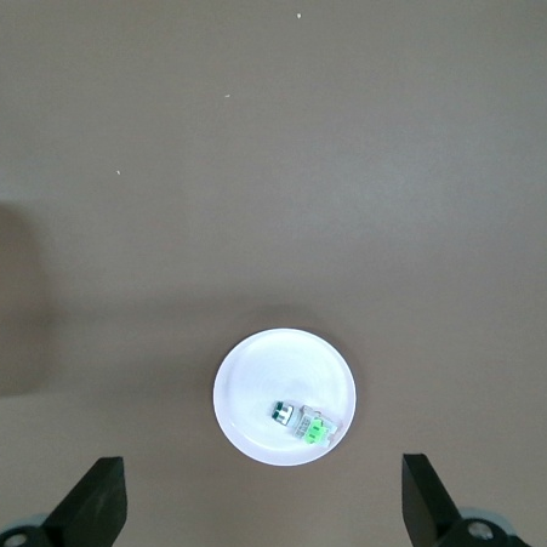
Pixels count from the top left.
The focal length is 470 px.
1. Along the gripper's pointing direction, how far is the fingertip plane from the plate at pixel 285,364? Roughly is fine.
43 cm
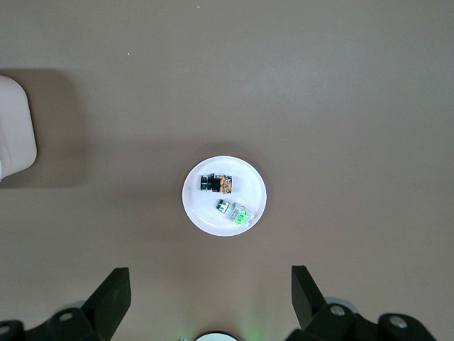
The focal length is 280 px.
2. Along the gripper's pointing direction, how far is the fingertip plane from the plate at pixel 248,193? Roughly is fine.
44 cm
